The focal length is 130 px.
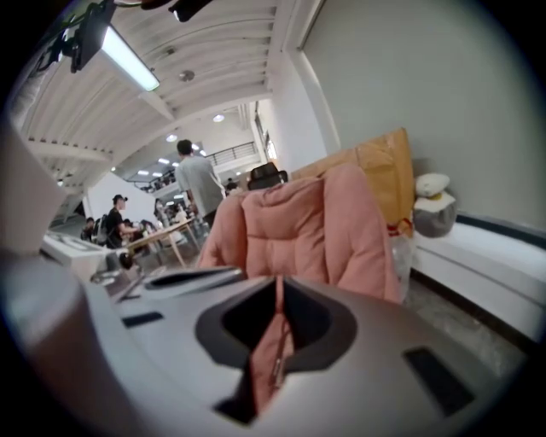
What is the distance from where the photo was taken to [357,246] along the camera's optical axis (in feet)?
0.846

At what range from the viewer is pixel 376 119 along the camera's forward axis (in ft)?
2.332

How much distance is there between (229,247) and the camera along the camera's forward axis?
0.501m

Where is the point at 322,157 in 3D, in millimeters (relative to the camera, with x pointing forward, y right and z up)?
(1365, 522, 658)

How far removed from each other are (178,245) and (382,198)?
341.6cm

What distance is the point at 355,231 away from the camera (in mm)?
274

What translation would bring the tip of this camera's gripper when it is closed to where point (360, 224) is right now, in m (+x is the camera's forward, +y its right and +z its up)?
(0.162, 0.203, 0.028)

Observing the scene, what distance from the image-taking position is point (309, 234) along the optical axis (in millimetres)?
433

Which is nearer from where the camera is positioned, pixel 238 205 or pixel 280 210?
pixel 280 210

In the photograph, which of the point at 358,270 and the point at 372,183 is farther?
the point at 372,183

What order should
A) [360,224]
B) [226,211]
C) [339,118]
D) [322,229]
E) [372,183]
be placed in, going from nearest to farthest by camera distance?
[360,224]
[322,229]
[226,211]
[372,183]
[339,118]

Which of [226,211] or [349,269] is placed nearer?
[349,269]

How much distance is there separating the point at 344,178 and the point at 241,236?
1.496ft

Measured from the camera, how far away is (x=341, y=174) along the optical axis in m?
0.379

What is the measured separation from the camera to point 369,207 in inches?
10.67

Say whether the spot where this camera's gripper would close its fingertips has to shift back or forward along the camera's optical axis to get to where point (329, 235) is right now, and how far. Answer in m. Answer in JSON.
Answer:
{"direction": "forward", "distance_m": 0.256}

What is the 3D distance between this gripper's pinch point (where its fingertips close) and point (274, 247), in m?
0.395

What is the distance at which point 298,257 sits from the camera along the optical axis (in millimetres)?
430

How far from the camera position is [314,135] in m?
1.337

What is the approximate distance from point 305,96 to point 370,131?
85.9 cm

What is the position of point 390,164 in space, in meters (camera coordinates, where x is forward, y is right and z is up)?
(0.586, 0.677, 0.299)

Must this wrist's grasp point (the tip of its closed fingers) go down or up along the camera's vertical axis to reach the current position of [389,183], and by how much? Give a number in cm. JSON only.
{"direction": "up", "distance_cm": 24.0}

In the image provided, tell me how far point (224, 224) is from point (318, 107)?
1.536m

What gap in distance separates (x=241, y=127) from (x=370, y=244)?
5.698 metres

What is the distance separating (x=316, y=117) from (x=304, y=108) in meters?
0.286

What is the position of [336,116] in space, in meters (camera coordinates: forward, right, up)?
(1.104, 0.641, 1.052)

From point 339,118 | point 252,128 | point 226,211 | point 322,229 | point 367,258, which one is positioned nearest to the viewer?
point 367,258
